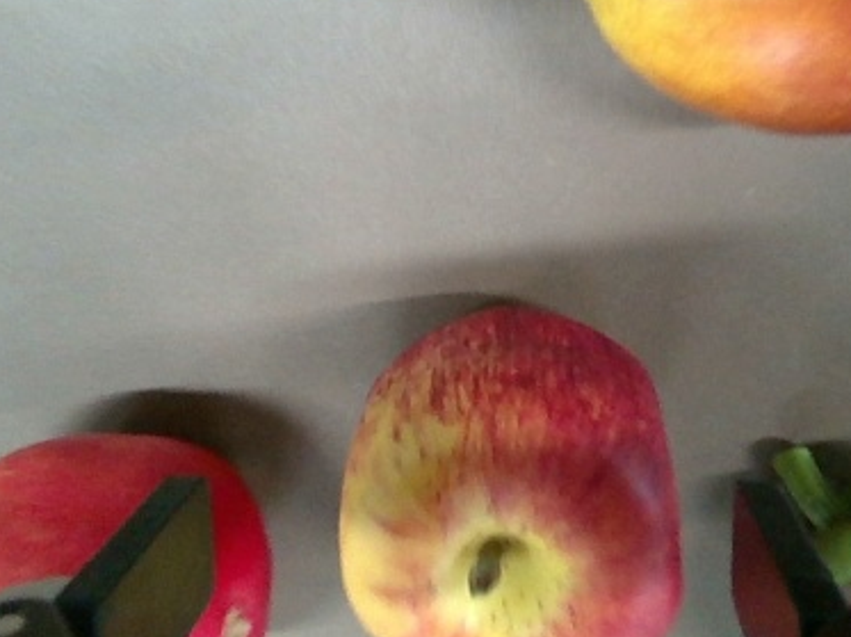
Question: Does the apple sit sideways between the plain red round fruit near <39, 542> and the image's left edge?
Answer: No

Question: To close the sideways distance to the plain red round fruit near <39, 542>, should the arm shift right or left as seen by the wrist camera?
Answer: Left

